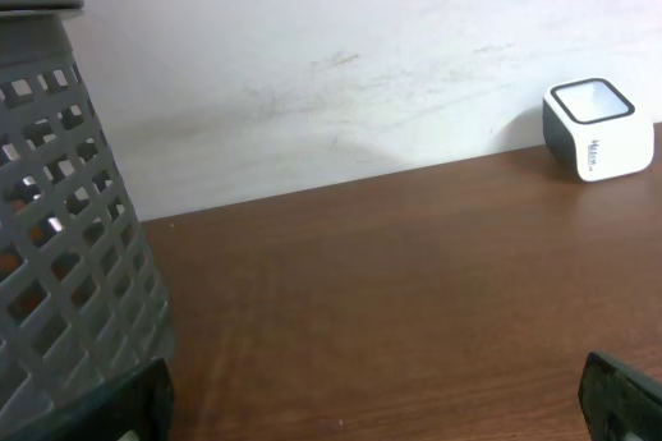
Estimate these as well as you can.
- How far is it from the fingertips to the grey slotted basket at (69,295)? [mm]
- 243 millimeters
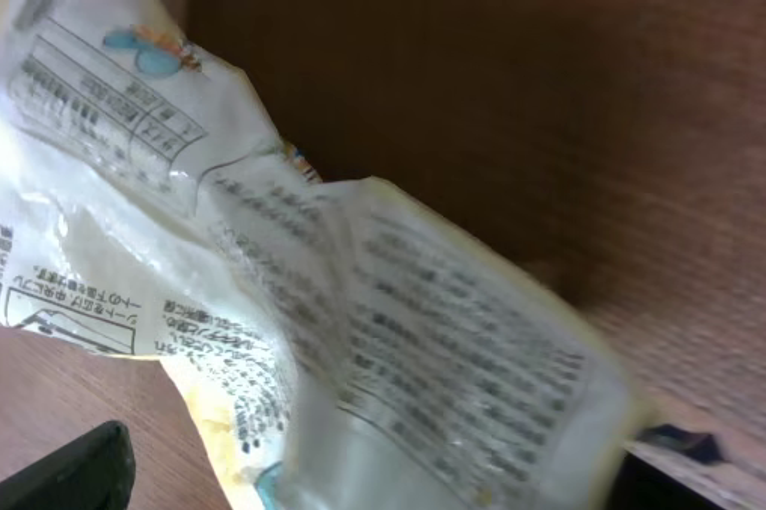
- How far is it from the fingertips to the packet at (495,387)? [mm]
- 35 millimeters
